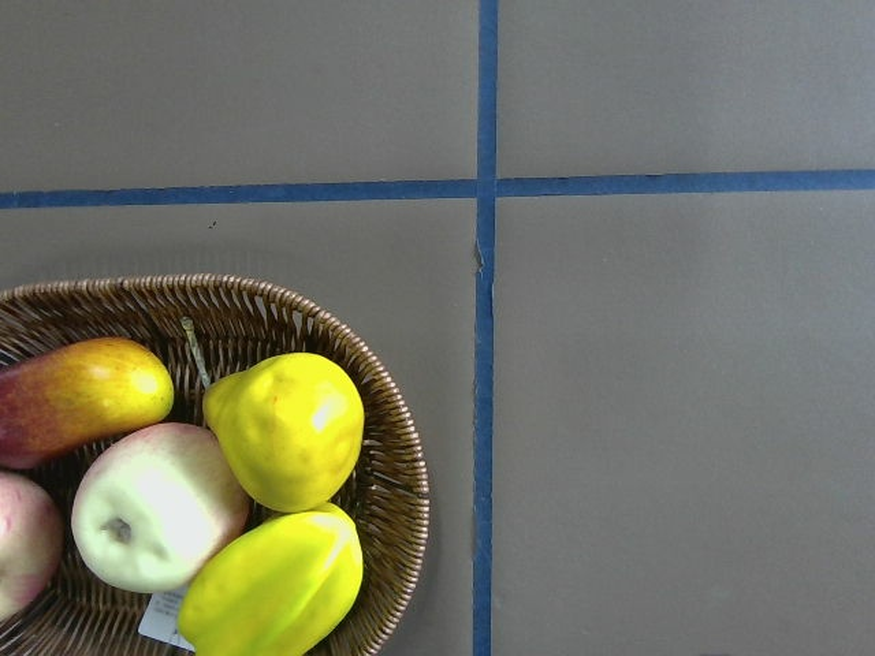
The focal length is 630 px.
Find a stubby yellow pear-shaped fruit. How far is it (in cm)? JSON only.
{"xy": [287, 416], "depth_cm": 28.0}
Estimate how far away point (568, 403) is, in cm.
34.4
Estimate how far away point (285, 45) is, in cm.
36.0
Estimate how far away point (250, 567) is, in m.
0.294
